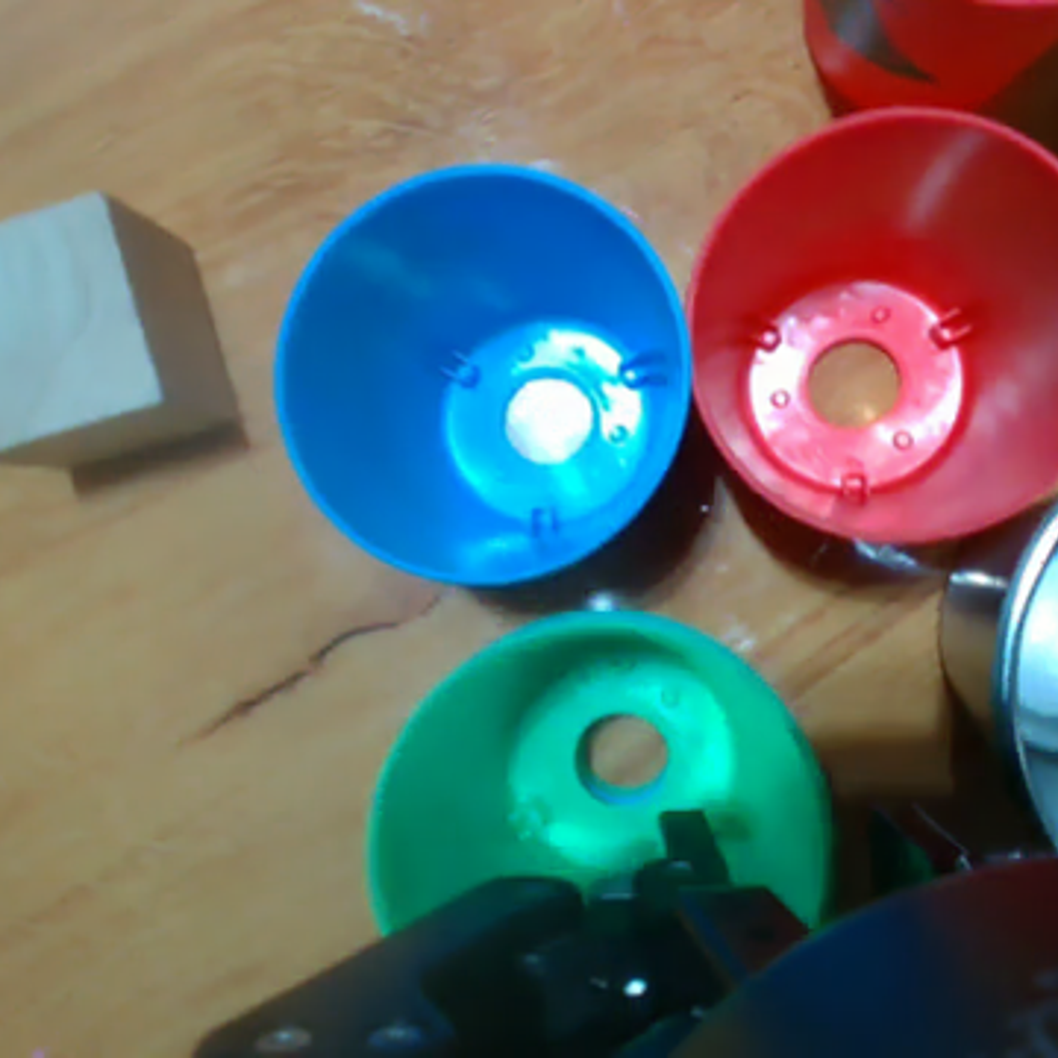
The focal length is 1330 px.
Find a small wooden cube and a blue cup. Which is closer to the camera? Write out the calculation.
Small wooden cube: at (63, 307), depth ≈ 28.3 cm
Blue cup: at (480, 354), depth ≈ 32.9 cm
Compare the depths: 28.3 < 32.9
Answer: small wooden cube
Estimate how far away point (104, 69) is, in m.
0.34
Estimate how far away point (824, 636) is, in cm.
32.6
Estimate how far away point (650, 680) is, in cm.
29.4
